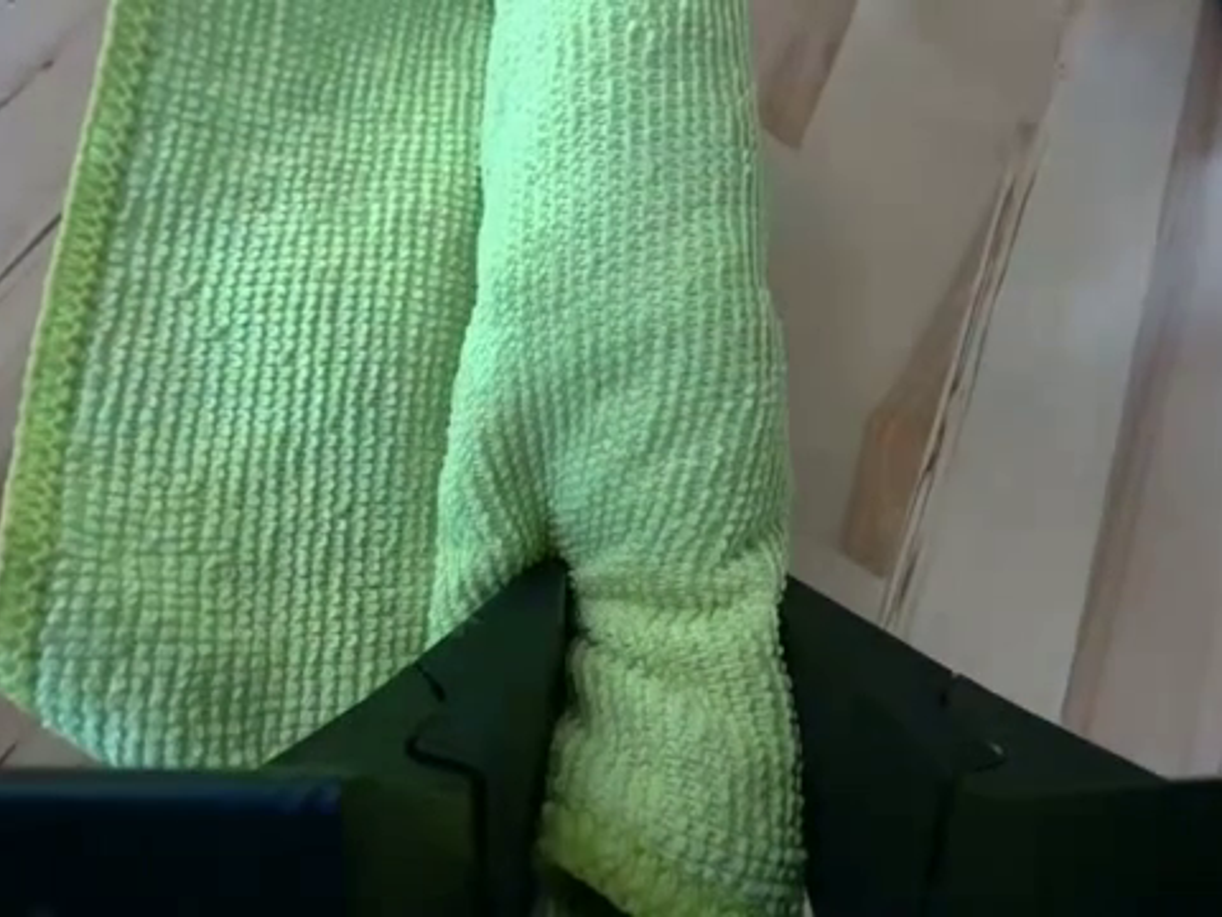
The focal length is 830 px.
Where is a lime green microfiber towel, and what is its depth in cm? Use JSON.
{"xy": [408, 355], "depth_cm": 10.0}
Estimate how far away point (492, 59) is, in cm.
10.9
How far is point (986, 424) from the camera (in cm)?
12.7
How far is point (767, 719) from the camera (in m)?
0.087
